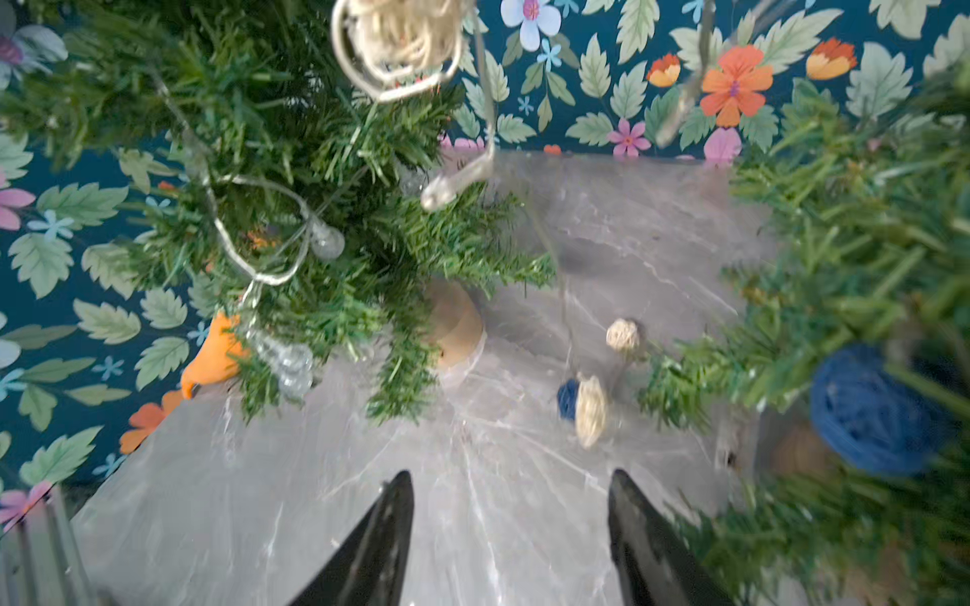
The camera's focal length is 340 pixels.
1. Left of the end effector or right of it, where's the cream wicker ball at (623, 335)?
Looks like right.
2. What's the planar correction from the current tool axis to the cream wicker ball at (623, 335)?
The gripper should go 12.0 centimeters right and 9.7 centimeters down.
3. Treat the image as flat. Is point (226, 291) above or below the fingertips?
In the image, point (226, 291) is above the fingertips.
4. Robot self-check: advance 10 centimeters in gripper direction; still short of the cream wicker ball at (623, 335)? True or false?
true
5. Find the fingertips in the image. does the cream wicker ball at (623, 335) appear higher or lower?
The cream wicker ball at (623, 335) is higher in the image.
